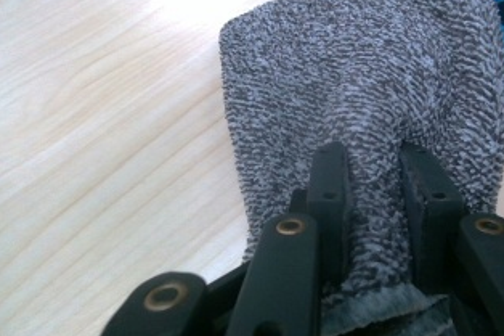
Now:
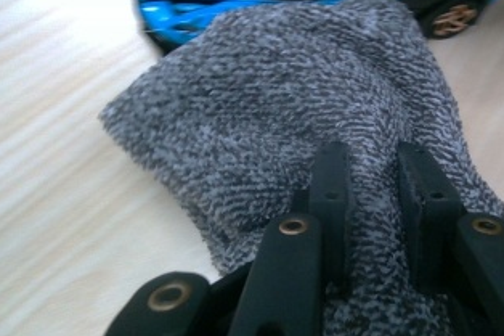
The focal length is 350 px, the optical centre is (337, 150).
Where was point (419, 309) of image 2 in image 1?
moved
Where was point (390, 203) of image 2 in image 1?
moved
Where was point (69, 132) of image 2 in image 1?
hidden
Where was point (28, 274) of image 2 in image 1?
hidden
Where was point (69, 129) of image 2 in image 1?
hidden
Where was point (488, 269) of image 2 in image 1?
on the gripper
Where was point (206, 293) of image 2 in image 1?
on the gripper
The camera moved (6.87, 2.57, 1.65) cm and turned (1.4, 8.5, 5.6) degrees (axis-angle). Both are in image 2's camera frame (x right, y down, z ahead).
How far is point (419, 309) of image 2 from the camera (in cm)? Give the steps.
Match in image 1: it moved, so can't triangulate
Estimated depth ≈ 7.4 cm
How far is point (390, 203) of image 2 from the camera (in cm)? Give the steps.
Match in image 1: it moved, so can't triangulate
Estimated depth ≈ 8.4 cm
